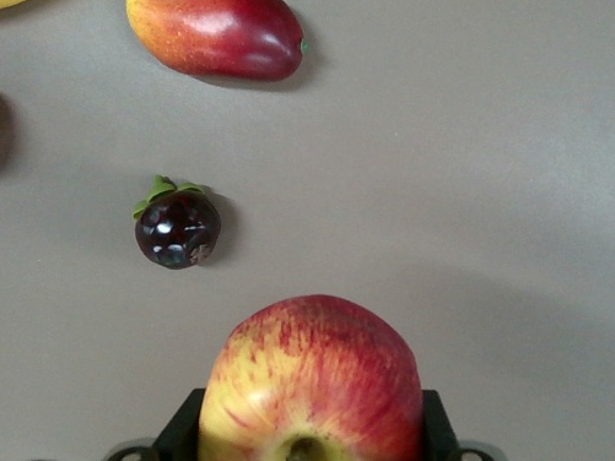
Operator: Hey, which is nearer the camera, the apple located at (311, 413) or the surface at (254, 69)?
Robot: The apple located at (311, 413), I think.
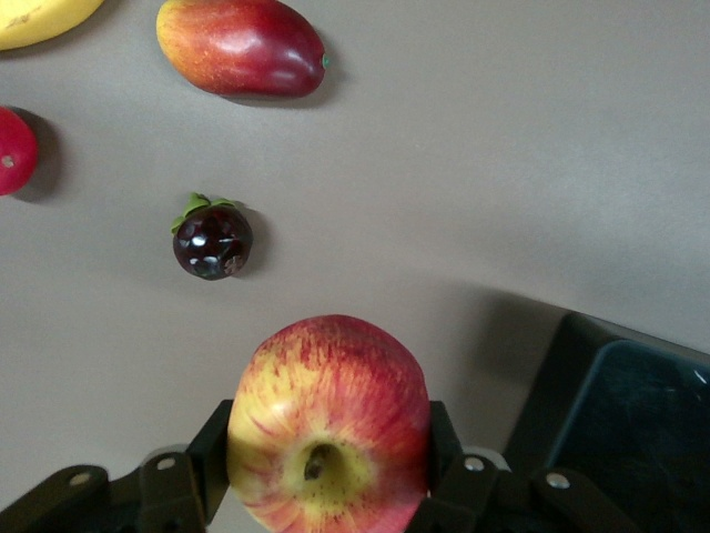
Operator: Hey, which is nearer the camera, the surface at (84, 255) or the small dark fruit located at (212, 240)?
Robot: The small dark fruit located at (212, 240), I think.
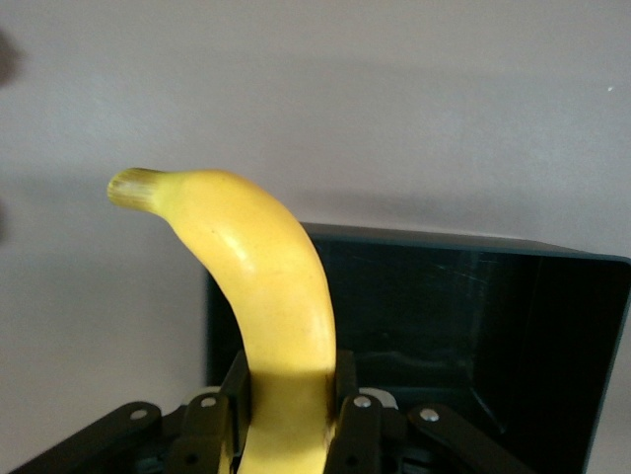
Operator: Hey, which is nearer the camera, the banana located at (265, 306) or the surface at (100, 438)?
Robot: The surface at (100, 438), I think.
